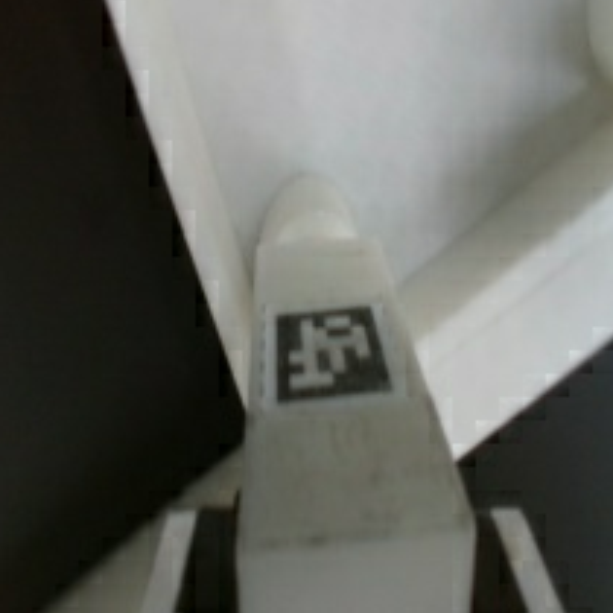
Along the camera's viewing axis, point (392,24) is 6 inches out.
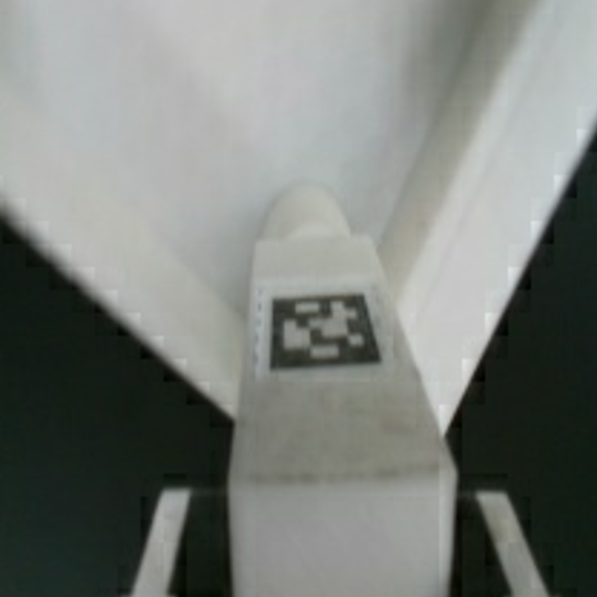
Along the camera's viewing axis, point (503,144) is 5 inches out.
